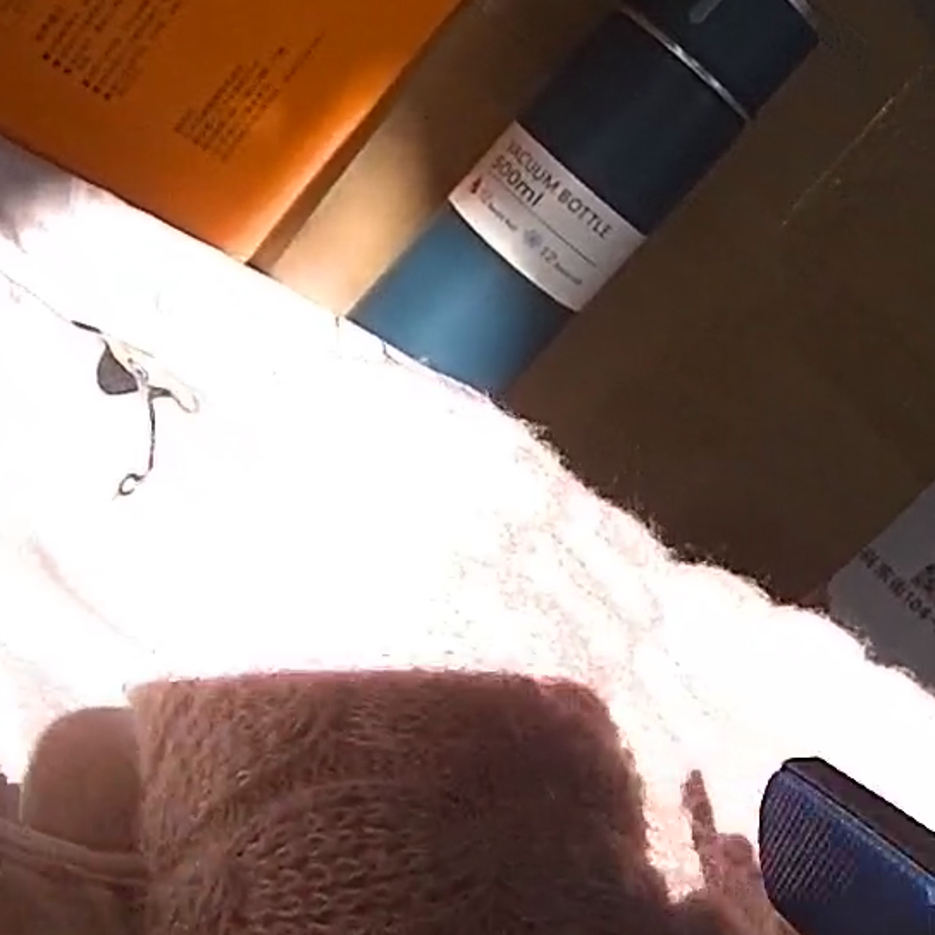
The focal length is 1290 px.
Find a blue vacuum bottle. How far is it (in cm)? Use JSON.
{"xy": [634, 119], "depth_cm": 43.0}
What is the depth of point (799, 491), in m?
0.66
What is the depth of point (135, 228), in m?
0.36
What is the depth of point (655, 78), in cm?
42.4
